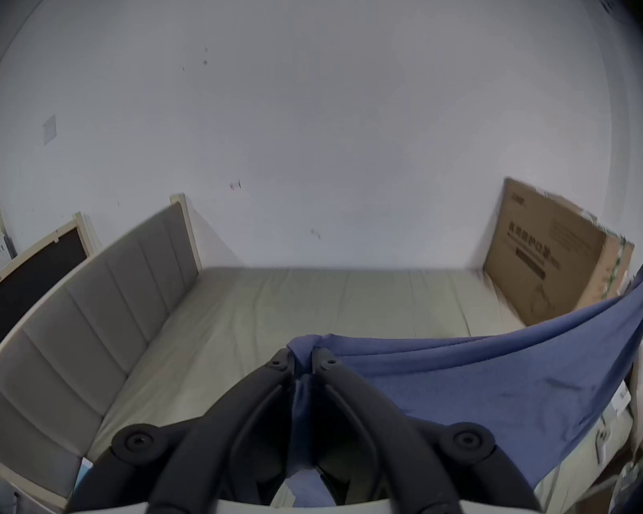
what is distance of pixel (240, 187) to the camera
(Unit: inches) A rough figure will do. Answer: approximately 35 in
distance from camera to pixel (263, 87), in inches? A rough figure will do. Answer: approximately 27 in
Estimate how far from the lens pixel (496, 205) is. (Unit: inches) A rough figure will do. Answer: approximately 36 in
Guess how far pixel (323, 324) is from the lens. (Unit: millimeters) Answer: approximately 745 mm
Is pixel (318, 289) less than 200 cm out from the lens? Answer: yes
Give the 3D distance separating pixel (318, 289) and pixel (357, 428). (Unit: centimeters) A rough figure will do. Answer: approximately 86 cm
